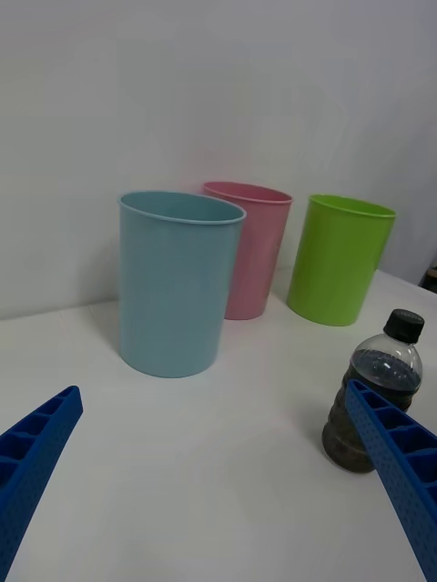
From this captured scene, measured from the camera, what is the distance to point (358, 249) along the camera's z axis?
0.591 m

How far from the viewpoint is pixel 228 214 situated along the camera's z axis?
0.483m

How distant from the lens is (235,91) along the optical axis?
0.580 meters

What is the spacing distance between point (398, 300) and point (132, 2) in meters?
0.728

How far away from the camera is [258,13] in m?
0.547

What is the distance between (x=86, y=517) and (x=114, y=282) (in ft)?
1.243

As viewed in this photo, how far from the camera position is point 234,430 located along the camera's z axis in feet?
1.292

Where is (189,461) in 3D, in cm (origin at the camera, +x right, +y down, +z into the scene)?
(-2.7, 16.5, 34.8)

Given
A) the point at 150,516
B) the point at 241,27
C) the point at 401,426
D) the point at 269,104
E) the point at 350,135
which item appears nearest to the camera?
the point at 401,426

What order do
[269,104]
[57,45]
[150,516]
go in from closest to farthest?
[150,516] < [57,45] < [269,104]

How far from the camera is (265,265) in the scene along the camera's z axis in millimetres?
575

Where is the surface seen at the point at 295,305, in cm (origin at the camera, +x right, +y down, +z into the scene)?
(14.8, 2.3, 67.5)

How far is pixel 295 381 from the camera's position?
487mm

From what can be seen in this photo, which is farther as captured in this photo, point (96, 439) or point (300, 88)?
point (300, 88)

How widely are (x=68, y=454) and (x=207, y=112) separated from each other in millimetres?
512

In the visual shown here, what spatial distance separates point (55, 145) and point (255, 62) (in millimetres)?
350

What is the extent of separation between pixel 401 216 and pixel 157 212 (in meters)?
0.823

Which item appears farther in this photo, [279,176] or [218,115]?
[279,176]

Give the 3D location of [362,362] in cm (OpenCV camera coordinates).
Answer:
(13.9, 6.6, 34.0)

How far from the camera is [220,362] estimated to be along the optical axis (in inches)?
19.74

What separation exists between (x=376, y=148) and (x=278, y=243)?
1.566ft

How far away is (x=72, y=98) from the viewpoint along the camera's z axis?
0.445 metres

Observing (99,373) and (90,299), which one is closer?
(99,373)
